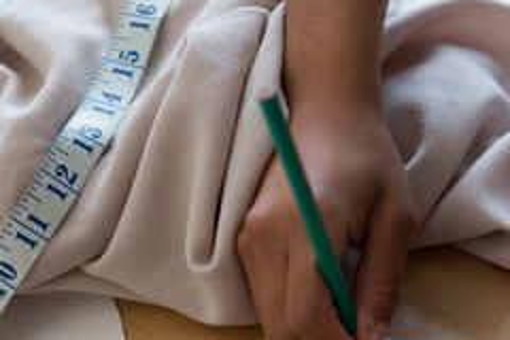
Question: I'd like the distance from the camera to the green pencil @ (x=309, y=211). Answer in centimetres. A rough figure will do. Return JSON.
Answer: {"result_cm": 73}

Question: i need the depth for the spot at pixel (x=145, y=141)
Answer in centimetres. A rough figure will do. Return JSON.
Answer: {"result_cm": 84}

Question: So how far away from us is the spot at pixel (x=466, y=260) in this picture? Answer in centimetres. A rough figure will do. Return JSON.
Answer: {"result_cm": 88}

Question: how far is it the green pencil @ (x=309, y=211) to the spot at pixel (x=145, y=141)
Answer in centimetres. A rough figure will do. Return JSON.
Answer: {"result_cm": 14}

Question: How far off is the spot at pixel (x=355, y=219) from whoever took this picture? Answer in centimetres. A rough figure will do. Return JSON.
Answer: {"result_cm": 81}

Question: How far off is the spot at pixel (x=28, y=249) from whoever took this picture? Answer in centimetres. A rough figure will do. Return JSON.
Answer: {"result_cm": 84}

